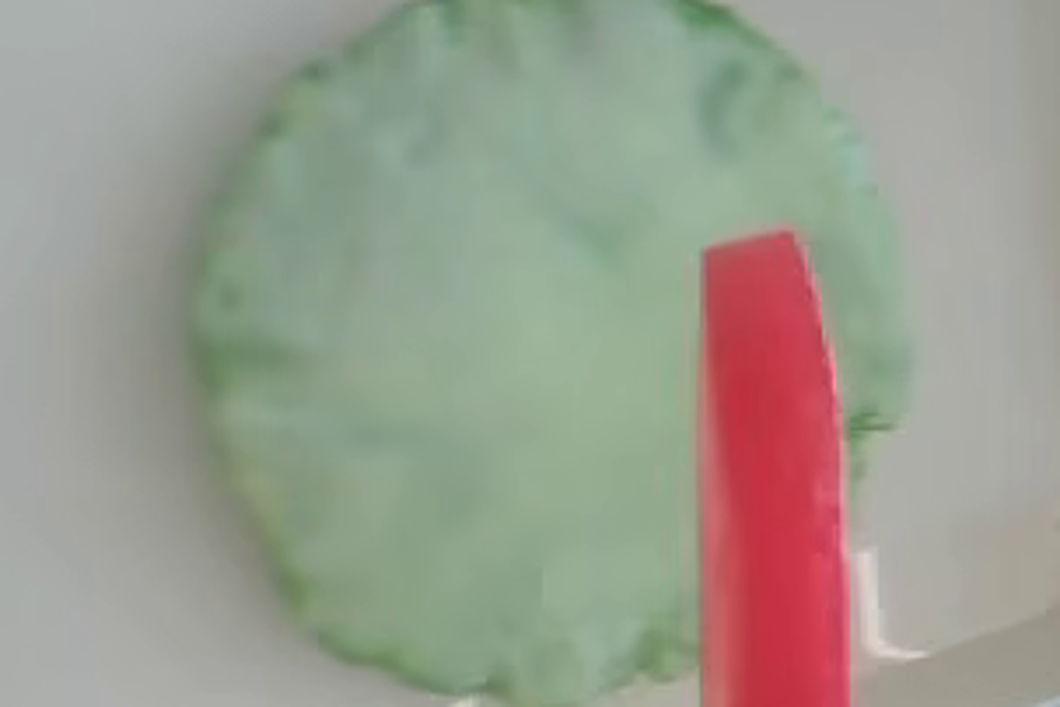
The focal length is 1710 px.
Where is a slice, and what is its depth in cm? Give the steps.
Position in the image: (442, 306)
Edge pixels: (294, 610), (768, 40)
Span in pixels = sqrt((768 - 294)**2 + (610 - 40)**2) = 741 px
Physical span ~ 12.0 cm
Distance = focal length * physical span / span in pixels = 1710 * 12.0 / 741 = 27.7 cm
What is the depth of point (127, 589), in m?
0.274
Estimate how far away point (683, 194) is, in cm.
27.8
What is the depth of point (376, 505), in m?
0.268
